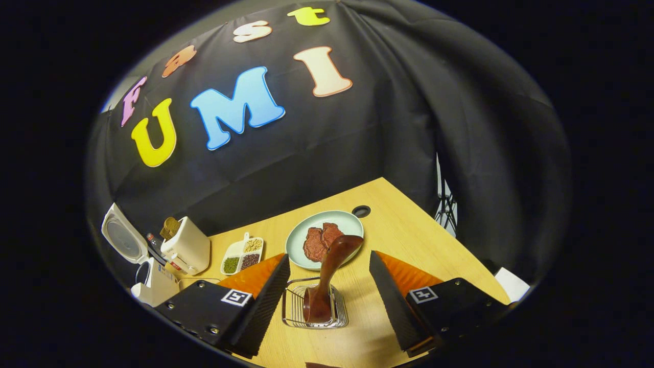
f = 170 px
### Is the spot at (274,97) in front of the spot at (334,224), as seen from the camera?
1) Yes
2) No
2

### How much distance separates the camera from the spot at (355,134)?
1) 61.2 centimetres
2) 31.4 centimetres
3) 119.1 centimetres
1

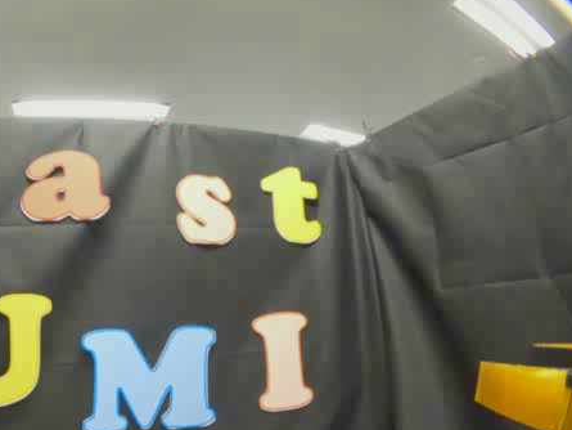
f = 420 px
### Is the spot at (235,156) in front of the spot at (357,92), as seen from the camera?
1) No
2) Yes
2

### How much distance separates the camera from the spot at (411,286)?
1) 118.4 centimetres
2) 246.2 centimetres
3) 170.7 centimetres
1

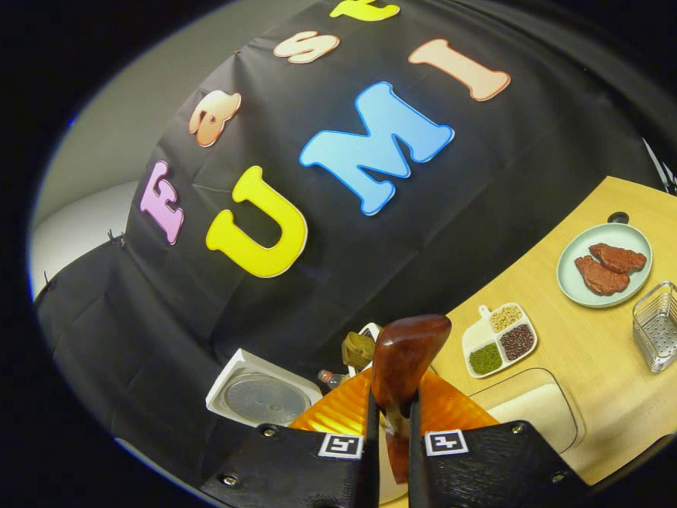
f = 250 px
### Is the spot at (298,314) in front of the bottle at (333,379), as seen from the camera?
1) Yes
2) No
2

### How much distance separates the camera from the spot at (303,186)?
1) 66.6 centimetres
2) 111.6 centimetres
1

